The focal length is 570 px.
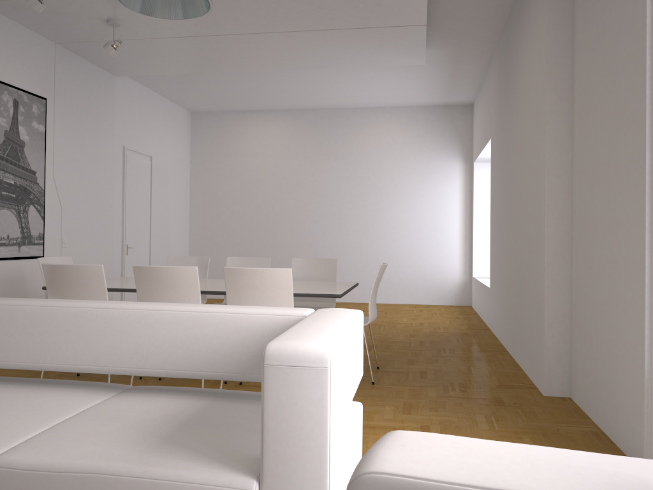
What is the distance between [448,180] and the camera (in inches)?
390

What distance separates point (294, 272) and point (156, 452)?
4225mm

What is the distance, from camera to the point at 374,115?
399 inches

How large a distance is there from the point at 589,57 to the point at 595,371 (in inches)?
79.2

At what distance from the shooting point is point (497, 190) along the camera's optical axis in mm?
6645

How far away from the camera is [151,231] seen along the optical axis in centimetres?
909

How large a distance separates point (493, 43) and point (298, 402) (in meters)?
6.37

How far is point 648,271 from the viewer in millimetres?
2648

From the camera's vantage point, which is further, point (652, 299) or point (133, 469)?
point (652, 299)

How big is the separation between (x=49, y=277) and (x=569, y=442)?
3570 millimetres

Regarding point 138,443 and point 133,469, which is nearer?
point 133,469

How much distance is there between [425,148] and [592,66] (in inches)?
250

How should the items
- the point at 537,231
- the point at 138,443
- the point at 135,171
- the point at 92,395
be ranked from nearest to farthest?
the point at 138,443 → the point at 92,395 → the point at 537,231 → the point at 135,171

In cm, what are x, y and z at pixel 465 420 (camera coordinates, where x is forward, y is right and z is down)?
(352, 87, 117)

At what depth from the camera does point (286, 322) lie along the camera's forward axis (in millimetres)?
2073

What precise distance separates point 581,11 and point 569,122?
0.75 m

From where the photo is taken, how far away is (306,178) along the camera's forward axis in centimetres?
1031

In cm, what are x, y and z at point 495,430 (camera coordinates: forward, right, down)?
(335, 100, 117)

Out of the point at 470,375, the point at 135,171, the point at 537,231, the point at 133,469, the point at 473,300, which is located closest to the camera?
the point at 133,469

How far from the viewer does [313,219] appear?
405 inches

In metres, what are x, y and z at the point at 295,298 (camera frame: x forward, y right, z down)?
(5.76, -0.31, 0.66)

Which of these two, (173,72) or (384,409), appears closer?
(384,409)

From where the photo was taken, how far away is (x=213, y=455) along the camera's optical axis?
156cm
